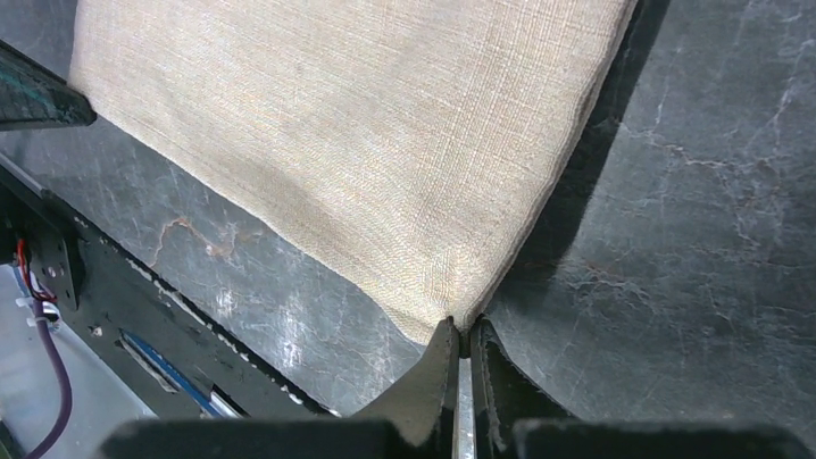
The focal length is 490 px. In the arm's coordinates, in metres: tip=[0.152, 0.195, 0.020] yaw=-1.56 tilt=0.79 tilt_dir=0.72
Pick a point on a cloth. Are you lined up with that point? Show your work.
Cloth: at (376, 118)
Spot straight below the gripper: (492, 314)
Error right in the image ≈ -0.039 m
Error up in the image ≈ 0.061 m
Image right, in the arm's axes = (cos(yaw), sin(yaw)) = (cos(-1.56), sin(-1.56)) = (0.011, -1.000)
Image up, in the arm's axes = (-sin(yaw), cos(yaw)) = (1.000, 0.011)
Move = error right × image right + error up × image up = -0.039 × (0.011, -1.000) + 0.061 × (1.000, 0.011) = (0.061, 0.040) m
Target = tip + move = (0.152, 0.195) + (0.061, 0.040) = (0.213, 0.235) m
Length of the move = √(0.061² + 0.040²) = 0.073 m
Lined up (within 0.02 m)? 0.073 ≥ 0.02, so no
